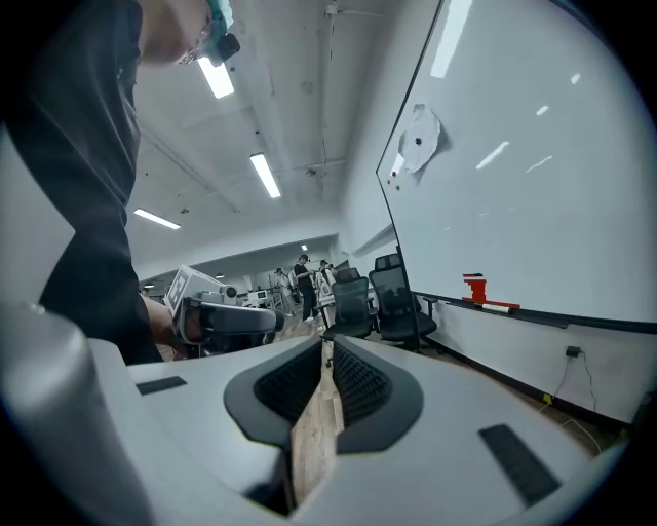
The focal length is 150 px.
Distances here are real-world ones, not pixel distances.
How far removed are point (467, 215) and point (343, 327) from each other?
1.645 meters

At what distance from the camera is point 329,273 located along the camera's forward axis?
249.4 centimetres

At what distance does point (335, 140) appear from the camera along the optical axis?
2.149 metres

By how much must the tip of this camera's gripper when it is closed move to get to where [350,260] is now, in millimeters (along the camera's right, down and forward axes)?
(666, -51, 4441)

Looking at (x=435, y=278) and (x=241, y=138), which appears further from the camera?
(x=241, y=138)

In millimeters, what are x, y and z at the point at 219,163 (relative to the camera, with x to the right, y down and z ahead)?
(-2045, -1811, 2277)

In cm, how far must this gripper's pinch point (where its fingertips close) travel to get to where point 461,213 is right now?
60.6

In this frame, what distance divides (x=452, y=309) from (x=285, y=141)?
3.103m

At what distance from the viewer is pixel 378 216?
2084 millimetres

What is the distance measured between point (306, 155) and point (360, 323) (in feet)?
9.345

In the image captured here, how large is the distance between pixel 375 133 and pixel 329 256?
3.859 m

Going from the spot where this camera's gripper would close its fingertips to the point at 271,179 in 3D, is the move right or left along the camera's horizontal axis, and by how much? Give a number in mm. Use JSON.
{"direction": "left", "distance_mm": 989}

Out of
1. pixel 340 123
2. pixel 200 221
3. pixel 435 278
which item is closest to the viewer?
pixel 435 278

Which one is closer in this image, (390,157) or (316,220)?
(390,157)

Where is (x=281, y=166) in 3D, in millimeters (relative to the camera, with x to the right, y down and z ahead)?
(-904, -1820, 2693)

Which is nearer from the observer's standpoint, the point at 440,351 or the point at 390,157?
the point at 390,157

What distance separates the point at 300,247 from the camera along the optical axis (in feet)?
16.419

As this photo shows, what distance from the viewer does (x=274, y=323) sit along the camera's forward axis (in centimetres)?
15.1

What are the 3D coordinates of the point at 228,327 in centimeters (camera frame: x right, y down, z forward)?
(-11.5, 7.7, 15.3)

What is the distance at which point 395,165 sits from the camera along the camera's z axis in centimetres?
76.0

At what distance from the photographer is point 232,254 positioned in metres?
4.223

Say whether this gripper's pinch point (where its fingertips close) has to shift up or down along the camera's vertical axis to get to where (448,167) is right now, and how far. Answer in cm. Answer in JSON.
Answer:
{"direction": "up", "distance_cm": 38.1}

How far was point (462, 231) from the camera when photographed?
1.454 feet

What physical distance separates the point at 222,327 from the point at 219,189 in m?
4.100

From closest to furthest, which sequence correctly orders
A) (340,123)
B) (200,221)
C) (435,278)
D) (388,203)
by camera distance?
(435,278) → (388,203) → (340,123) → (200,221)

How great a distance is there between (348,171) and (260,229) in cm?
292.5

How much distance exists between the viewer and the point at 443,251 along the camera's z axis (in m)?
0.568
